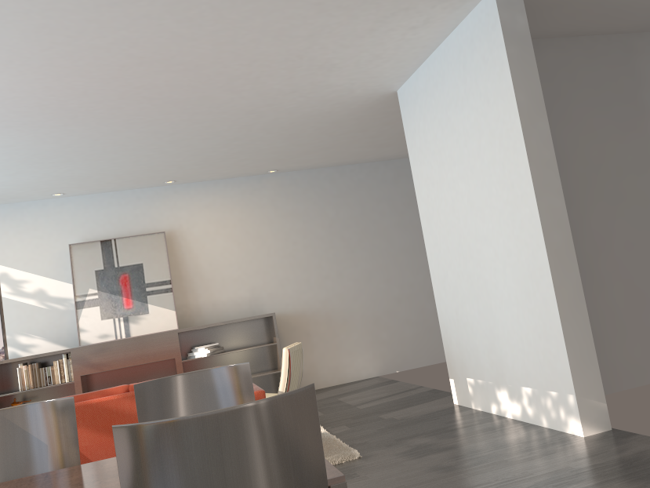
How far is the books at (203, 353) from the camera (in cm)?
900.2
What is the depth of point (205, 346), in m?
9.004
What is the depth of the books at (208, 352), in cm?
900.6
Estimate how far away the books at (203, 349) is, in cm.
900.9
